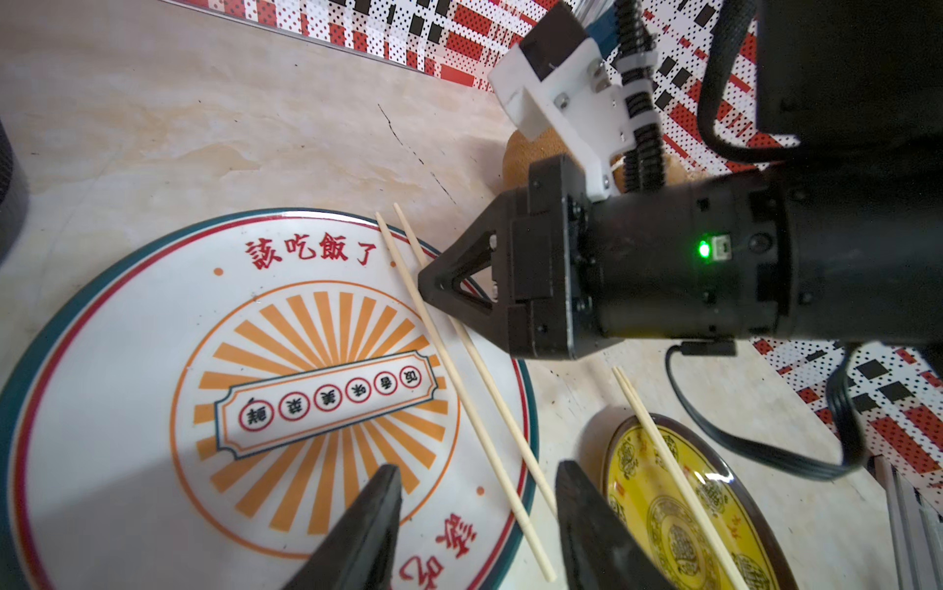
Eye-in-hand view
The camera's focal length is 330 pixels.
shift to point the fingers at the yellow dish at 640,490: right by 10.5 centimetres / down by 11.5 centimetres
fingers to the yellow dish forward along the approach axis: 7.4 centimetres
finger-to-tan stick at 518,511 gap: 6.3 centimetres
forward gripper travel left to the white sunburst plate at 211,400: 4.0 centimetres
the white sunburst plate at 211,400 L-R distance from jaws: left by 10.9 centimetres
